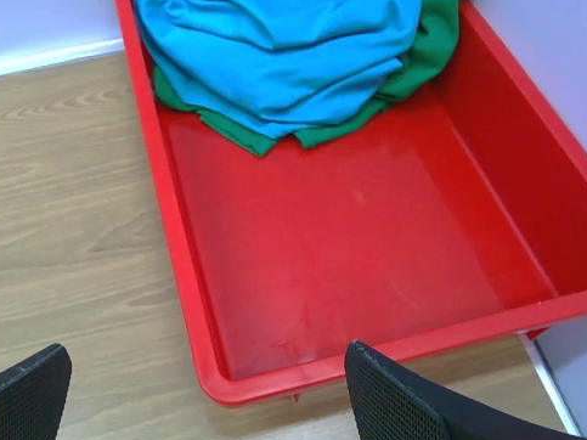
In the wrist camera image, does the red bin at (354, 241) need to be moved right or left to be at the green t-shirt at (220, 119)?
Left

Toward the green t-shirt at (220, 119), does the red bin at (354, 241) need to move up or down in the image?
Up

